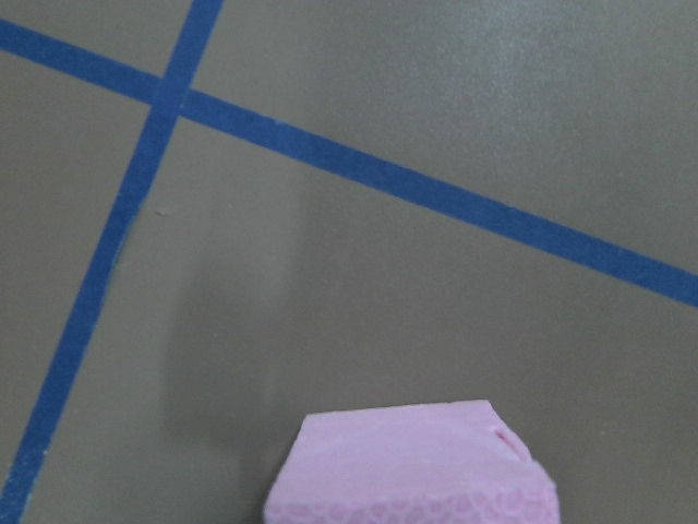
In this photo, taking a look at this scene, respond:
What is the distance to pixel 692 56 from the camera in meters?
0.164

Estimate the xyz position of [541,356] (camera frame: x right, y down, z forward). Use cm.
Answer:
(6.3, 3.2, 16.5)

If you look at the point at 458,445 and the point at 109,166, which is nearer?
the point at 458,445

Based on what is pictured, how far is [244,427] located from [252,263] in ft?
0.179

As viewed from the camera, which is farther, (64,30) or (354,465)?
(64,30)

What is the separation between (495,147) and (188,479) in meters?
0.150

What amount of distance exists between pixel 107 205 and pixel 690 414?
205mm

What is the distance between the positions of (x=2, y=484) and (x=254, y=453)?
8.7 centimetres

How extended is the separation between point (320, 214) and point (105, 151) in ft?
0.247

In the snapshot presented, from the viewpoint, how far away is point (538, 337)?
6.51 inches

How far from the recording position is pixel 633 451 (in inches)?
6.50

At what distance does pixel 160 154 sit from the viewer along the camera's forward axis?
0.551ft

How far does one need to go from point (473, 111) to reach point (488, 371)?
0.281 ft

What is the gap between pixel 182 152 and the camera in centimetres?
16.8

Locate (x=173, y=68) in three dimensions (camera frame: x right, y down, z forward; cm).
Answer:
(-5.8, -6.4, 16.8)

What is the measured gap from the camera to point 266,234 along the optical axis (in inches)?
6.58

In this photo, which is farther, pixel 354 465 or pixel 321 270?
pixel 321 270

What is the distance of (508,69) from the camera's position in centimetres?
16.5

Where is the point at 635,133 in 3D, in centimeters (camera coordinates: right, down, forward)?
(9.4, -4.1, 16.5)

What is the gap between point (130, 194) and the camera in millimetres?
168

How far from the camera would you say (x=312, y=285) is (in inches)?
6.57
